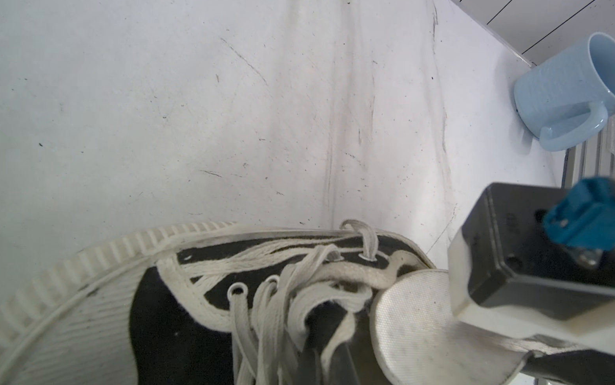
From the spot at pixel (319, 227), how far is the spot at pixel (152, 135) in millimeters?
151 millimeters
Taking depth into account, what's the distance between the spot at pixel (73, 46) and the spot at pixel (581, 148) in millimeters?
586 millimeters
Report the depth value at the spot at pixel (581, 148). [millimeters]
354 millimeters
Which is nearest the camera out of the spot at pixel (319, 227) and the spot at pixel (508, 20)?
the spot at pixel (319, 227)
Give me the range from the camera to the spot at pixel (152, 135). [millimeters]
214 millimeters
Distance, the spot at pixel (338, 354) to the spot at pixel (508, 20) in millimeters?
536 millimeters
